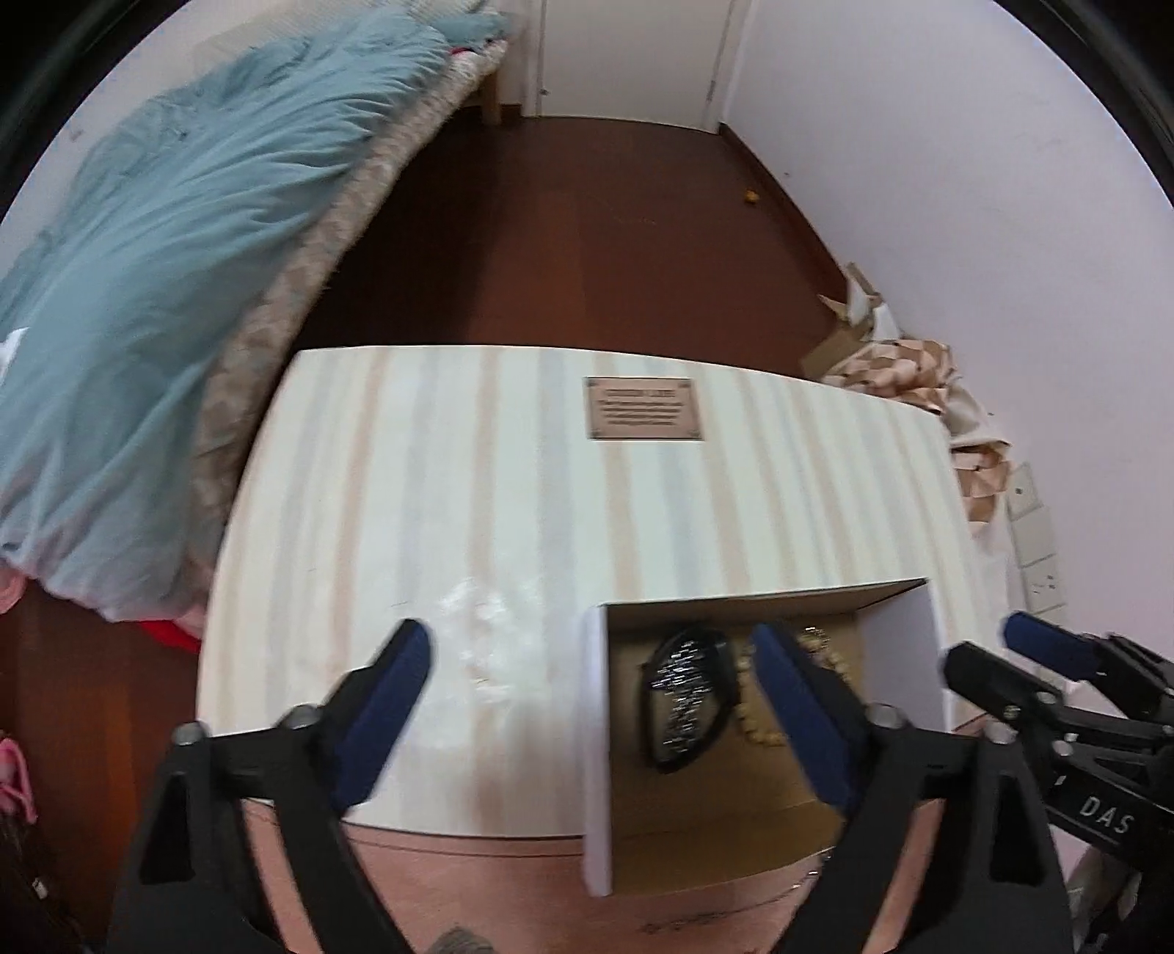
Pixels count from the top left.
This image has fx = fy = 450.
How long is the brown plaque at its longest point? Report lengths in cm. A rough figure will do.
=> 7 cm.
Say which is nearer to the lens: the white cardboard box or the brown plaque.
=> The white cardboard box.
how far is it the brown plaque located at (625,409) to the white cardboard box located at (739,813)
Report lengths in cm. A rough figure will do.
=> 26 cm.
